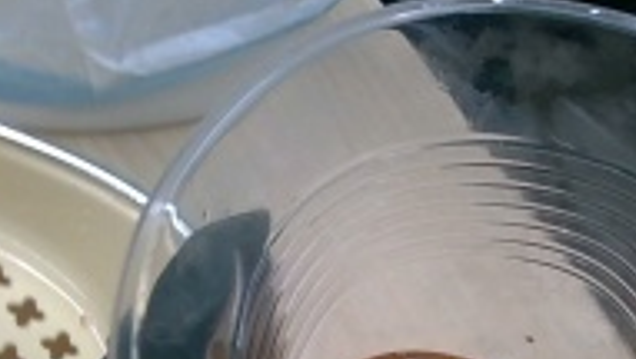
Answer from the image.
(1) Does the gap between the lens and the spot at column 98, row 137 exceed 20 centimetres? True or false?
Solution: true
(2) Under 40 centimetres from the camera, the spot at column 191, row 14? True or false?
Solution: true
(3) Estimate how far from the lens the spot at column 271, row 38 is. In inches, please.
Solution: 12.3 inches
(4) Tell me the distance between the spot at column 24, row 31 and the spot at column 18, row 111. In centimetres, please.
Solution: 5.4 centimetres
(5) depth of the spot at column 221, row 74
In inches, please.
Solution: 12.8 inches
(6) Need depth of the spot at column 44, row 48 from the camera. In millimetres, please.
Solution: 280 millimetres
